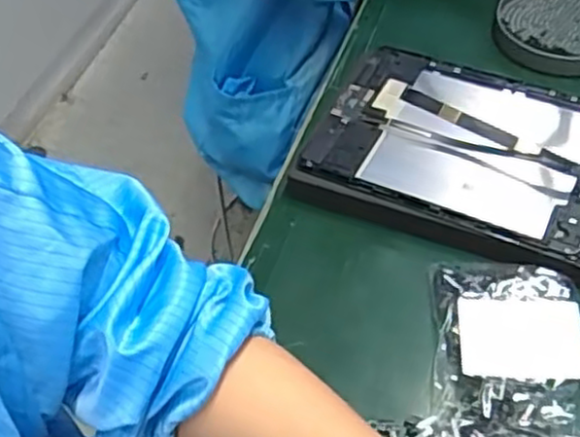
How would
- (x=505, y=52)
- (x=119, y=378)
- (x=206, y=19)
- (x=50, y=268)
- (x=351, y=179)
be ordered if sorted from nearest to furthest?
1. (x=50, y=268)
2. (x=119, y=378)
3. (x=351, y=179)
4. (x=505, y=52)
5. (x=206, y=19)

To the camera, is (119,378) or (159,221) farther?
(159,221)

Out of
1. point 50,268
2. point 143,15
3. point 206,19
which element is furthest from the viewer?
point 143,15

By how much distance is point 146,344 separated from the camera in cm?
31.2

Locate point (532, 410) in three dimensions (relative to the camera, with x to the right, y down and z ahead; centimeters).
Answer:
(13.5, 10.6, 39.3)

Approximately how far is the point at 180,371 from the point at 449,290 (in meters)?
0.199

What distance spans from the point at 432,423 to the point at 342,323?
0.297 feet

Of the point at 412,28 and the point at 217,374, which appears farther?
the point at 412,28

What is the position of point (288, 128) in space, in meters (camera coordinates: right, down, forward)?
(-0.002, -0.113, 0.901)

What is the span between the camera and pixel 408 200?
1.584 ft

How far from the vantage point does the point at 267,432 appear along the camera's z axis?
12.58 inches

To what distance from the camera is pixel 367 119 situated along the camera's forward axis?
536 mm

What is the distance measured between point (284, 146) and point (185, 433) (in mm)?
610

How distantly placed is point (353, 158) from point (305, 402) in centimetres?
22.4

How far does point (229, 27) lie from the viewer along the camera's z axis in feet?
2.850

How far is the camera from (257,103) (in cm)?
87.7

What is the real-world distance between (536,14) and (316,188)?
0.926ft

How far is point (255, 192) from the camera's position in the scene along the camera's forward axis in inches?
39.35

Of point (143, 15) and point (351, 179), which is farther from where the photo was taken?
point (143, 15)

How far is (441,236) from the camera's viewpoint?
0.482 m

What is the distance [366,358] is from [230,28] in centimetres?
54.8

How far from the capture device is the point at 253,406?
0.322 metres

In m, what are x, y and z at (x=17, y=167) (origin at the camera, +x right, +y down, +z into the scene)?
(-0.110, -0.020, 0.287)
